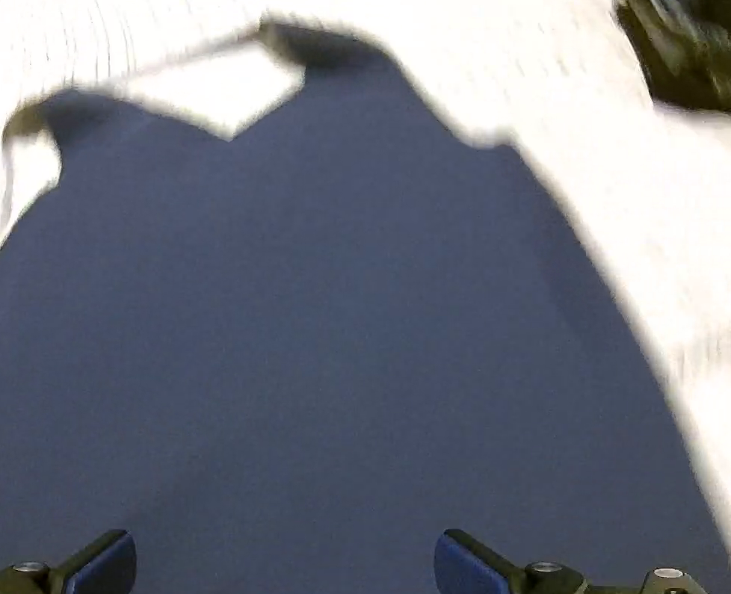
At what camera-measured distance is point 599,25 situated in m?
0.517

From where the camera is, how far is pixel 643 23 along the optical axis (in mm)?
487

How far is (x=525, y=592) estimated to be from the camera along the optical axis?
85 millimetres

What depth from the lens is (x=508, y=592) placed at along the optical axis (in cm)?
8.6
